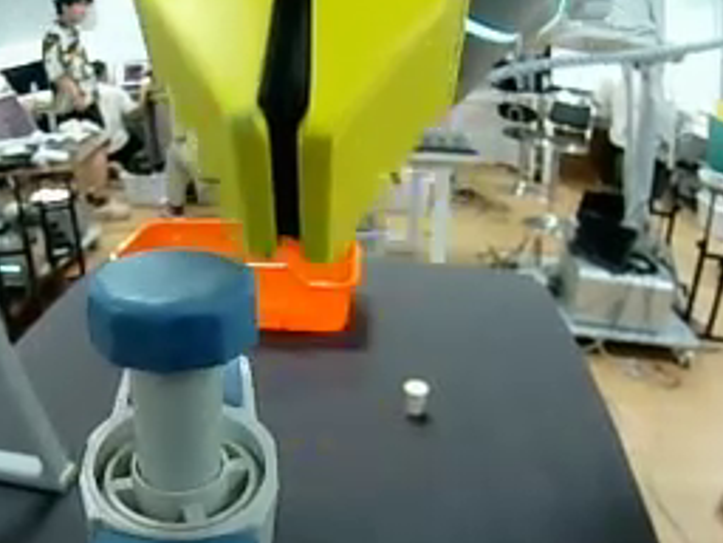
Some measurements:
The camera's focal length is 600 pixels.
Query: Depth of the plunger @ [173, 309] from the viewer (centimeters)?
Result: ~6 centimeters.
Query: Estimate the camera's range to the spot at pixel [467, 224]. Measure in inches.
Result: ~147 inches.
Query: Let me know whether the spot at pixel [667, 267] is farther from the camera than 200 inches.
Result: No.
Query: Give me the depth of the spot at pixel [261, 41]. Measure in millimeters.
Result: ~97 millimeters.
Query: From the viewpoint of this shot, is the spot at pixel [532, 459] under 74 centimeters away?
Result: Yes.
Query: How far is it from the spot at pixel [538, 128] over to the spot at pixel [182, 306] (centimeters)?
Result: ~442 centimeters.
